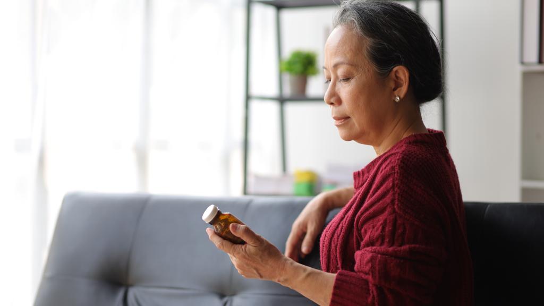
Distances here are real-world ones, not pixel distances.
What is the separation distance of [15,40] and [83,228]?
0.91 m

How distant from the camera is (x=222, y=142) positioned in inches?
142

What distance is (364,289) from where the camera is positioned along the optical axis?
1058 millimetres

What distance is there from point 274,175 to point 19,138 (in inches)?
83.2

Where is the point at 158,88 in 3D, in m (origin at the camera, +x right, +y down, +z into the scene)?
(-0.60, -0.34, 3.11)

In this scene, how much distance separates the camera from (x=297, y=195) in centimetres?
296

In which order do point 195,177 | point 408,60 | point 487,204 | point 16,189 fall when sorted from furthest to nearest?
point 195,177 → point 16,189 → point 487,204 → point 408,60

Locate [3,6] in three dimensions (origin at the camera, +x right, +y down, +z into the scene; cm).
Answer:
(-99, -54, 216)

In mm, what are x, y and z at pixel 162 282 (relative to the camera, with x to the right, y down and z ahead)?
(-300, 357, 1613)

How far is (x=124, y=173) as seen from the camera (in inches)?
114

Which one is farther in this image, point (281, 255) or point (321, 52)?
point (321, 52)

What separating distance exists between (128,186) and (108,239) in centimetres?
126

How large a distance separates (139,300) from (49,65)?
1190mm

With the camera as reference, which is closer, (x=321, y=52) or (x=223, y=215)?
(x=223, y=215)

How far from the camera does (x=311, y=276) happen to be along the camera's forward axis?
1.13 meters

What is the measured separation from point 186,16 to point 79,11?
0.85 meters

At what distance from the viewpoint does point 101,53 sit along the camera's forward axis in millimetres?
2654

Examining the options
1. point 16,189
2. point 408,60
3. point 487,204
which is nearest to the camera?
point 408,60

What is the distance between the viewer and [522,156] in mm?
2873

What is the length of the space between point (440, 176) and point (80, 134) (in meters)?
1.86

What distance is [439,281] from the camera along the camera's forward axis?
1.04m

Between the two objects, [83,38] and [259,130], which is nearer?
[83,38]

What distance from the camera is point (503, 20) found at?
3369 millimetres
